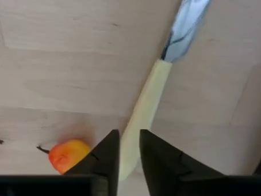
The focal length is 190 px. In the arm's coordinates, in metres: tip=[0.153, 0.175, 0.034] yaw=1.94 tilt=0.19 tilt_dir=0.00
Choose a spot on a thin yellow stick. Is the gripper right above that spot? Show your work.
Thin yellow stick: at (147, 104)
Going straight down, the gripper lands at: (128, 107)
Gap right in the image ≈ 0.014 m
Gap up in the image ≈ 0.005 m
Image right, in the arm's axes = (cos(yaw), sin(yaw)) = (cos(1.94), sin(1.94)) = (-0.361, 0.933)
Image up, in the arm's axes = (-sin(yaw), cos(yaw)) = (-0.933, -0.361)
Move = gap right × image right + gap up × image up = 0.014 × (-0.361, 0.933) + 0.005 × (-0.933, -0.361) = (-0.010, 0.011) m
New position = tip + move = (0.153, 0.175) + (-0.010, 0.011) = (0.143, 0.186) m
Distance to move = √((-0.010)² + 0.011²) = 0.015 m
Lined up (within 0.02 m)? 0.015 < 0.02, so yes
